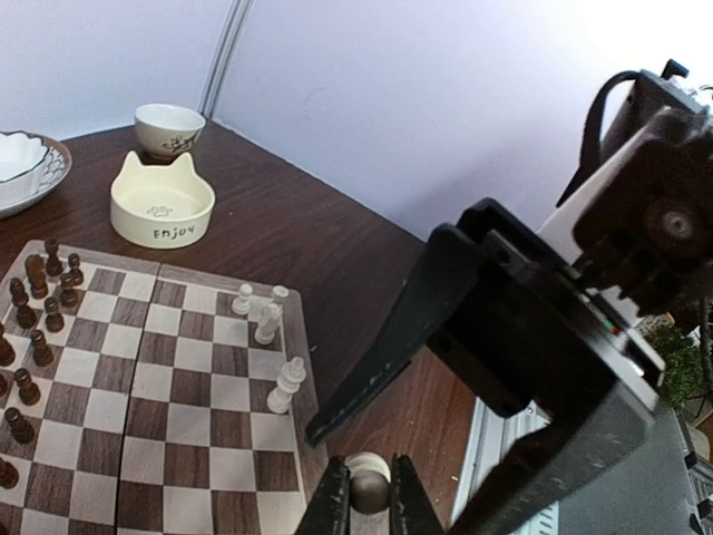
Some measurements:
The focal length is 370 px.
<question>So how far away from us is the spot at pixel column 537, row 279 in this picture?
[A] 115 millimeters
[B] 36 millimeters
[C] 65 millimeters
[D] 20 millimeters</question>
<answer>[A]</answer>
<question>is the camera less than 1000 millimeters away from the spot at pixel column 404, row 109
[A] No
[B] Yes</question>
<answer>[B]</answer>
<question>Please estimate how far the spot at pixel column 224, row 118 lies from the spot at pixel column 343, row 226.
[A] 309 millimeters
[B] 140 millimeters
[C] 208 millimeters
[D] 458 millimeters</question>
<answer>[D]</answer>
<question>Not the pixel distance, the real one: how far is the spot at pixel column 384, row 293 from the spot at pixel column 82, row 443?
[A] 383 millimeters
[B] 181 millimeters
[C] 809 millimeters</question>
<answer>[A]</answer>
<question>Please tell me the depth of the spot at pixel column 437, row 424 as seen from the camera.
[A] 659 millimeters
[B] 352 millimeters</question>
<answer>[B]</answer>
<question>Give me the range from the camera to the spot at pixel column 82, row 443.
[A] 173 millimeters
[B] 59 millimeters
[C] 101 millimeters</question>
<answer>[A]</answer>
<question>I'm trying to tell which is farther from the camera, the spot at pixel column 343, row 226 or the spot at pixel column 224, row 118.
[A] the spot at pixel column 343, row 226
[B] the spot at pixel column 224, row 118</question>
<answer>[B]</answer>
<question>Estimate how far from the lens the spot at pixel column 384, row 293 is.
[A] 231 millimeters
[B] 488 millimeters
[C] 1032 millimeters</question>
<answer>[B]</answer>
